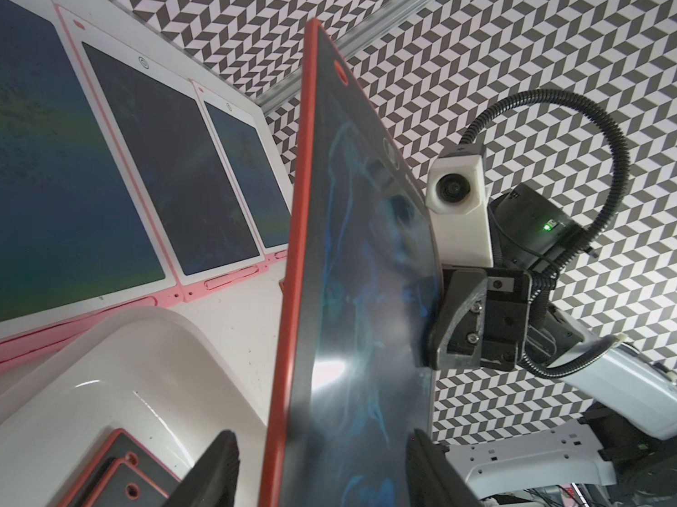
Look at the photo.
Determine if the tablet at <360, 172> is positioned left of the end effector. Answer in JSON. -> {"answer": false}
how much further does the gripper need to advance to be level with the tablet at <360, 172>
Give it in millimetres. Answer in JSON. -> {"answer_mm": 66}
